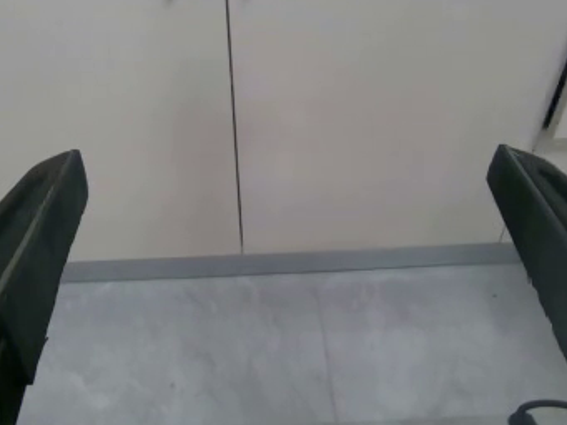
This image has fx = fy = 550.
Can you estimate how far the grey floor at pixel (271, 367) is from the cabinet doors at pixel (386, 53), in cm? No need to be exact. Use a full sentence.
The grey floor at pixel (271, 367) lies at a distance from the cabinet doors at pixel (386, 53) of about 51cm.
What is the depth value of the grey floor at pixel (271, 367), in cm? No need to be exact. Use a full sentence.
The camera sees the grey floor at pixel (271, 367) at a depth of 87cm.
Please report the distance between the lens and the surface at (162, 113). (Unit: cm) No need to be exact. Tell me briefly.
The surface at (162, 113) appears at a camera distance of 69cm.
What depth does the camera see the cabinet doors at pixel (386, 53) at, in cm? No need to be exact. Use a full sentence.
From the lens, the cabinet doors at pixel (386, 53) are about 66cm away.
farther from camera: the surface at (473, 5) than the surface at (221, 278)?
Nope.
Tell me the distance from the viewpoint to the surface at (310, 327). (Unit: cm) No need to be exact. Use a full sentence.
Seen from the camera, the surface at (310, 327) lies at a depth of 93cm.
